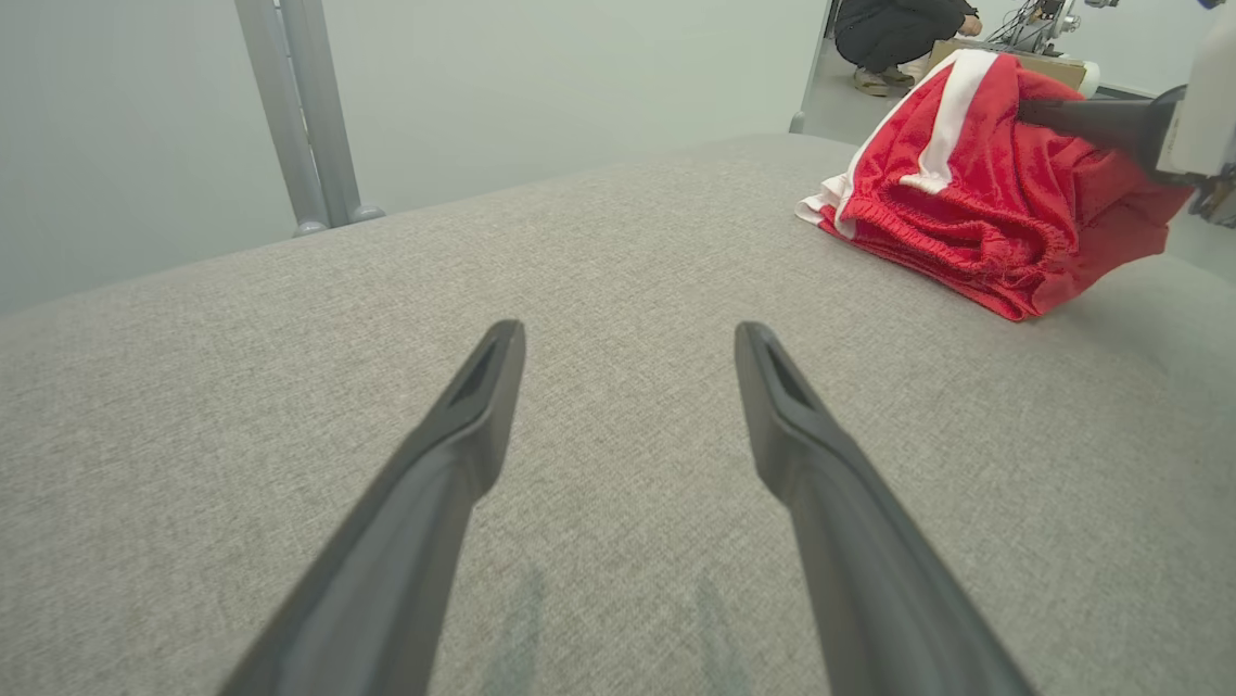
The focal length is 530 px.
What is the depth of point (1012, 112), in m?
0.304
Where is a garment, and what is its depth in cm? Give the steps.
Location: (981, 197)
Edges: (892, 110), (1091, 283)
Span in pixels = √((1091 − 892)² + (283 − 110)²) = 264 px
Physical span ≈ 14.9 cm
Distance = focal length × physical span / span in pixels = 530 × 14.9 / 264 = 29.9 cm
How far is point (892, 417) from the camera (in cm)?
20.9
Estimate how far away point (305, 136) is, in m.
0.554
